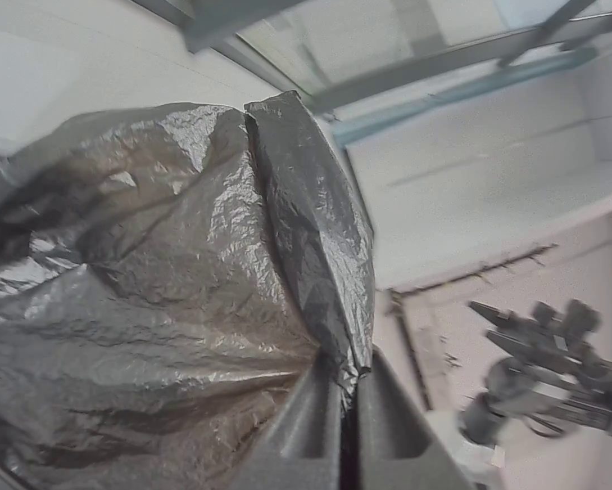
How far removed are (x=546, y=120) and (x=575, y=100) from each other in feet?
1.736

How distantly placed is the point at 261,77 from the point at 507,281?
11.577ft

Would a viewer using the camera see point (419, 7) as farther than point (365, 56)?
No

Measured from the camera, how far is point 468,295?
3.249 metres

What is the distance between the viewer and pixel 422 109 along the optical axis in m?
2.442

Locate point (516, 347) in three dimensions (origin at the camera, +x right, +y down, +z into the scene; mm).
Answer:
(338, 182, 403)

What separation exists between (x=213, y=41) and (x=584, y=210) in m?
2.687

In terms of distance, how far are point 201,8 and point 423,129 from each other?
2691mm

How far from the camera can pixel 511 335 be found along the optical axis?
0.414 meters

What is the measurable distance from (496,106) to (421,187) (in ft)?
4.115

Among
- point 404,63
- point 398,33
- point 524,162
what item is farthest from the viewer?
point 524,162

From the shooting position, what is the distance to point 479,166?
272.9 centimetres

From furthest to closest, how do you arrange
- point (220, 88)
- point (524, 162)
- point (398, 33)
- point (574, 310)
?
point (524, 162) > point (398, 33) > point (220, 88) > point (574, 310)

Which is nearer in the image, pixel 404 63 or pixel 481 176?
pixel 404 63

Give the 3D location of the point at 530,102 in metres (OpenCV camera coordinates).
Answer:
(2.468, -1.511, 2.401)

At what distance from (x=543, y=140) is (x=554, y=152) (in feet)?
0.677

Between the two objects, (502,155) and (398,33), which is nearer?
(398,33)

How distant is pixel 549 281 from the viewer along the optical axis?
9.871 ft

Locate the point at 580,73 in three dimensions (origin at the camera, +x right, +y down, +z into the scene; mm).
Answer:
(3132, -1856, 2090)

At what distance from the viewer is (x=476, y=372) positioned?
3.546m

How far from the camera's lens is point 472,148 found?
269.5 cm

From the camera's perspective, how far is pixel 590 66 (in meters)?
1.883

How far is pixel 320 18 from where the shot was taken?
991 millimetres
